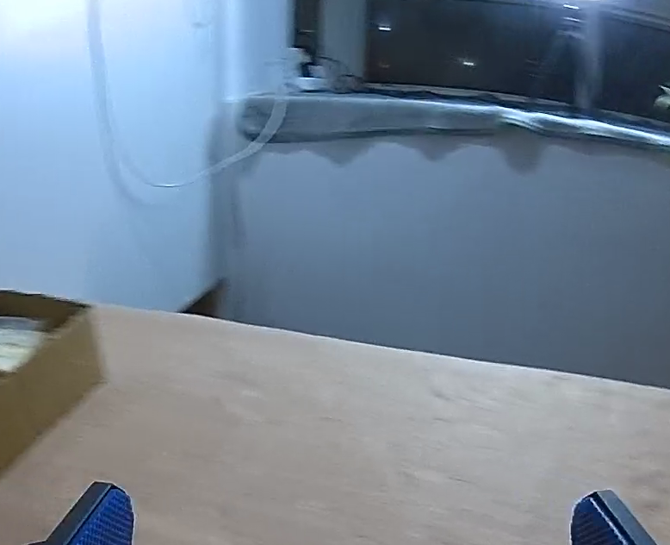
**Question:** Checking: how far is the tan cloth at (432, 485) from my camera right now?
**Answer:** 29.5 centimetres

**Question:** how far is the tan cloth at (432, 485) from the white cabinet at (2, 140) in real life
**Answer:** 50.0 centimetres

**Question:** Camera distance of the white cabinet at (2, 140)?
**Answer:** 45.0 centimetres

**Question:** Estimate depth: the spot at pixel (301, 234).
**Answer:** 89.8 centimetres

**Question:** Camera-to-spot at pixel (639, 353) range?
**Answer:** 78.0 centimetres

